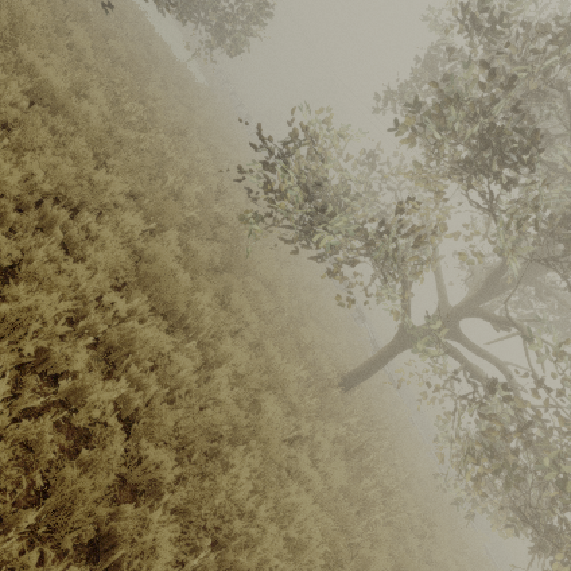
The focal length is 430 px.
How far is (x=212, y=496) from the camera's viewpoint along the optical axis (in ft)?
14.6

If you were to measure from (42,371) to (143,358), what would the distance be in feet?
3.89

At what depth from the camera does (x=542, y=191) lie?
204 inches

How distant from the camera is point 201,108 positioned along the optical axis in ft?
58.9

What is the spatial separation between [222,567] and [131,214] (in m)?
4.39

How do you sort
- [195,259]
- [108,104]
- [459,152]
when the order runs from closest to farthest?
[459,152] < [195,259] < [108,104]

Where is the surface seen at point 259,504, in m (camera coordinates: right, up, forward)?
(-0.33, -2.54, 5.19)

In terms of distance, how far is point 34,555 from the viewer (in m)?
2.44

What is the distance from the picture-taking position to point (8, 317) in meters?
3.35

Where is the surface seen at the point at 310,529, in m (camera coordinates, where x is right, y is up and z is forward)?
(0.32, -3.41, 6.31)

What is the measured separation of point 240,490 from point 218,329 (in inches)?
121

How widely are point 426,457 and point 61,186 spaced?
57.1 ft

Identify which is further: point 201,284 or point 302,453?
point 302,453

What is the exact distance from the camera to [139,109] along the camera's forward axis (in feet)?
28.5

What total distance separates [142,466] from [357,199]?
341 inches

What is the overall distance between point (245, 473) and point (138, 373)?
1661 millimetres

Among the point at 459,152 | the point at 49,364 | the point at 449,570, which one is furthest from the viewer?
the point at 449,570

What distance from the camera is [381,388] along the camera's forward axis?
16.9 meters

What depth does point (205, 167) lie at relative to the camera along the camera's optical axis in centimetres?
1235

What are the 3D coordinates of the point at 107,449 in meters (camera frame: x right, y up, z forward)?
(-1.55, -1.40, 3.71)

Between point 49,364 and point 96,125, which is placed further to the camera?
point 96,125

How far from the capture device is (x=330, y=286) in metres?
21.2

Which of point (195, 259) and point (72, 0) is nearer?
point (195, 259)
